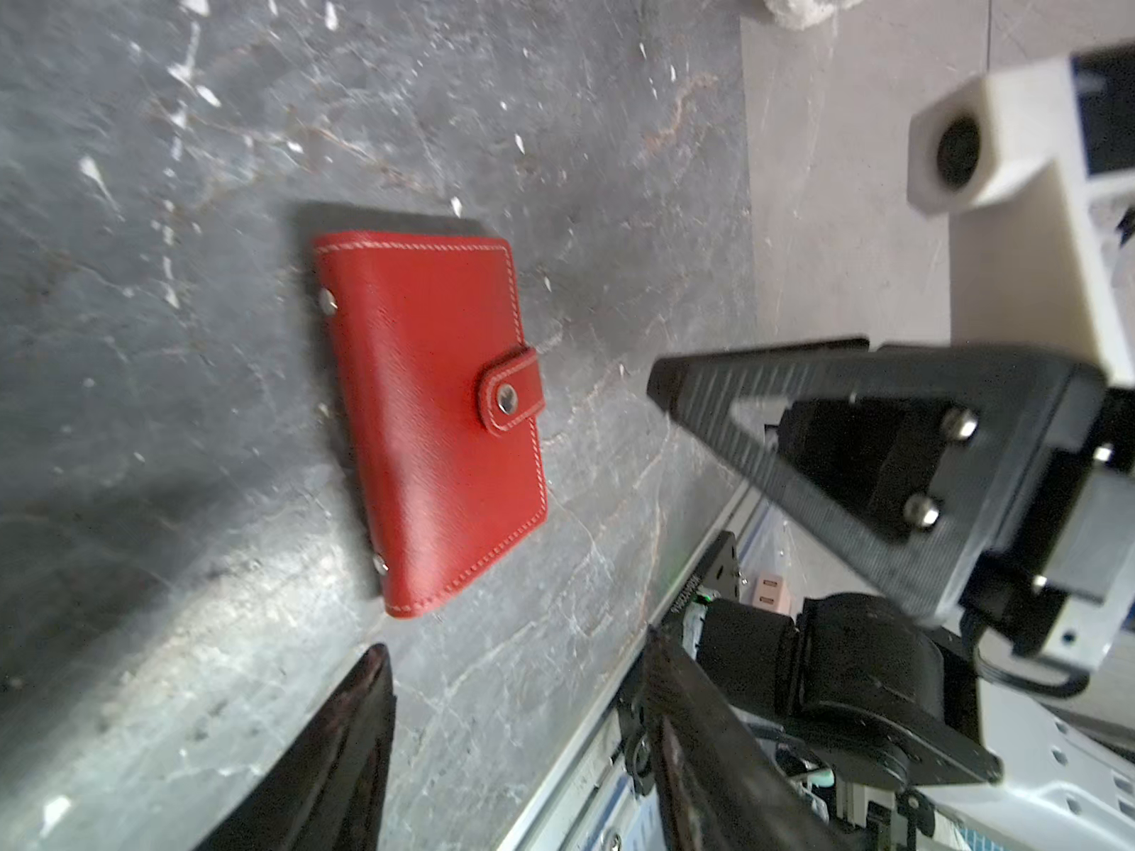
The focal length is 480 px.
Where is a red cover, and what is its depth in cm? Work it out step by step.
Pixel: (437, 364)
Edge pixels: (410, 236), (480, 575)
Size in pixels = sqrt((480 - 410)^2 + (575 - 236)^2) = 346 px
Physical size ≈ 10.5 cm
Distance = focal length * physical size / size in pixels = 480 * 10.5 / 346 = 14.6 cm
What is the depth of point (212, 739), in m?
0.116
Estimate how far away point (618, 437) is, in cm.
27.5
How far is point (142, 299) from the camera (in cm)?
10.6
